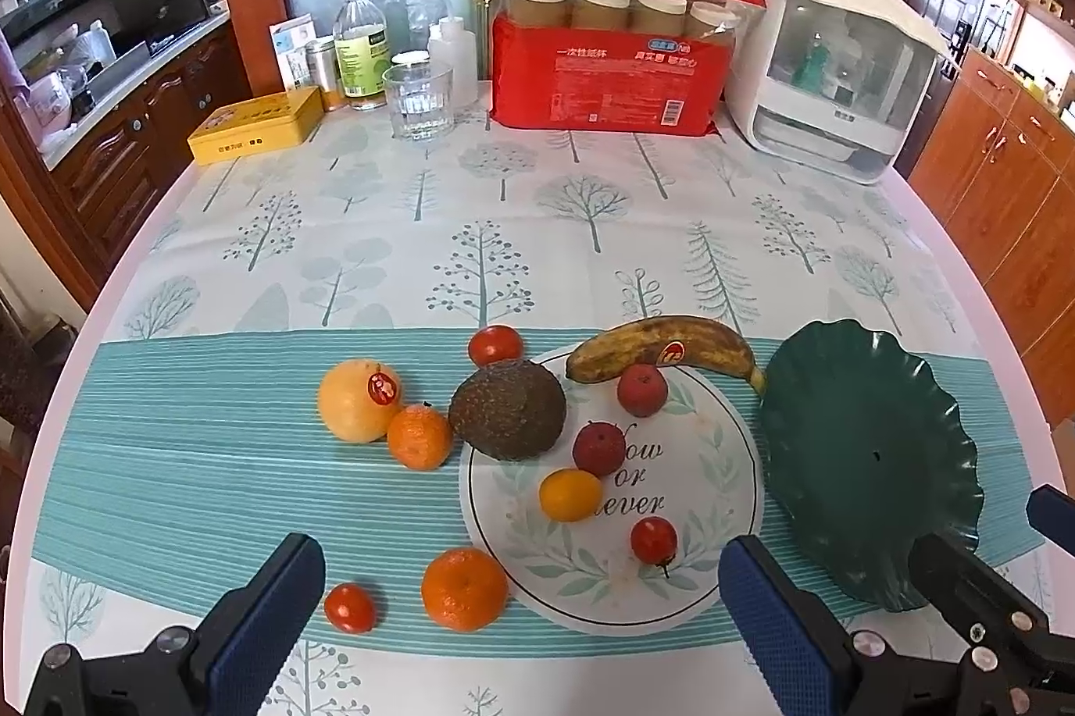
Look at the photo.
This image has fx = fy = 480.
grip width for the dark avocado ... 0.06 metres
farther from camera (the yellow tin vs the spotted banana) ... the yellow tin
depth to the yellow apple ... 0.28 metres
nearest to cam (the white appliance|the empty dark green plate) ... the empty dark green plate
